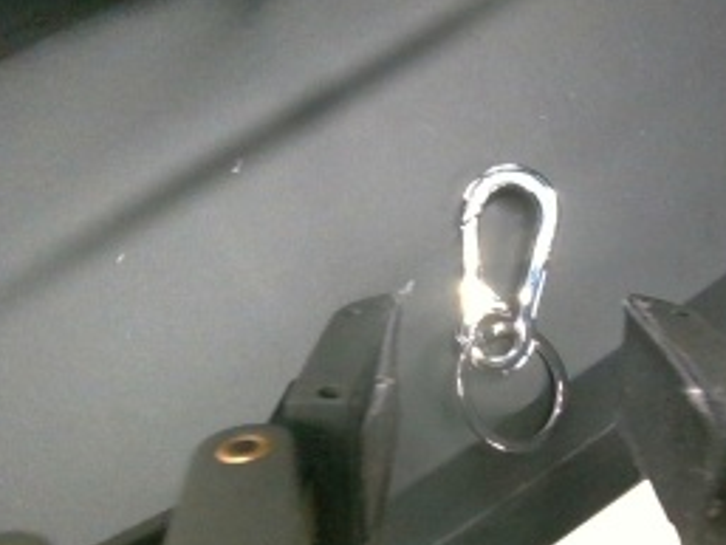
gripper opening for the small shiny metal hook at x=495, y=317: 2.0 centimetres
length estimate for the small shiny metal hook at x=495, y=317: 4.9 centimetres
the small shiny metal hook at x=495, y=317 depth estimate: 14.7 centimetres
